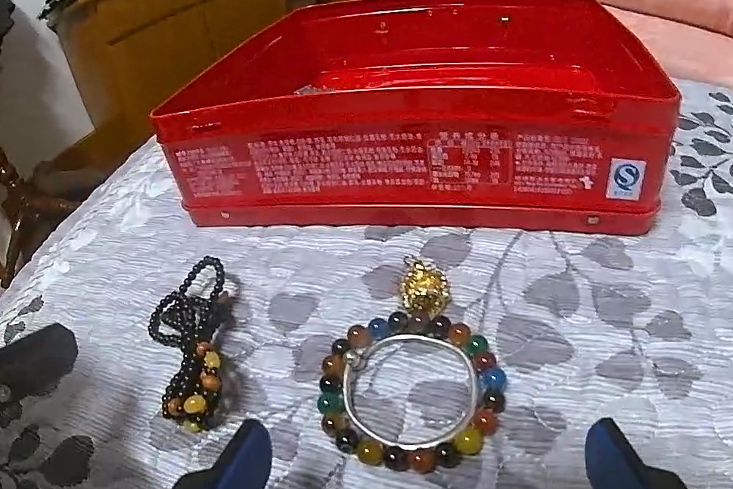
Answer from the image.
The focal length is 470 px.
Side to side, the width of the gold charm is about 1.9 cm.
Relative to the camera, the red box sits at a depth of 16.7 cm.
